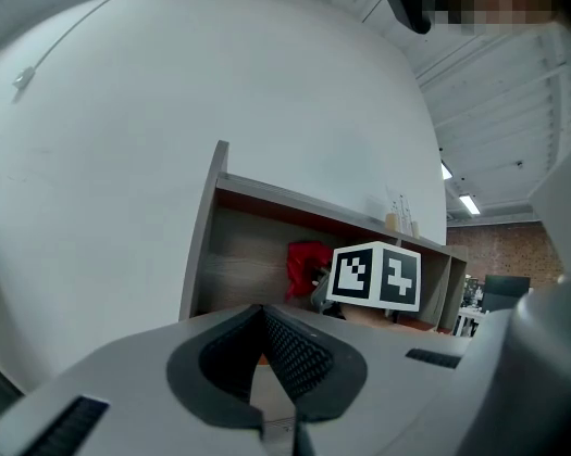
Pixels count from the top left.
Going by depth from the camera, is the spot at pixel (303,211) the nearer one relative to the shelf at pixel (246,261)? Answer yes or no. yes
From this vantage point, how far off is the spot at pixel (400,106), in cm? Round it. 57 centimetres
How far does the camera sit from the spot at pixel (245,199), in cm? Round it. 20 centimetres
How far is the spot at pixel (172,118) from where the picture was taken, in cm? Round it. 26 centimetres
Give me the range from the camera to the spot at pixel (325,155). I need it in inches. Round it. 15 inches
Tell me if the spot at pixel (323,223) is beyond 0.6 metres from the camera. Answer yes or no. no
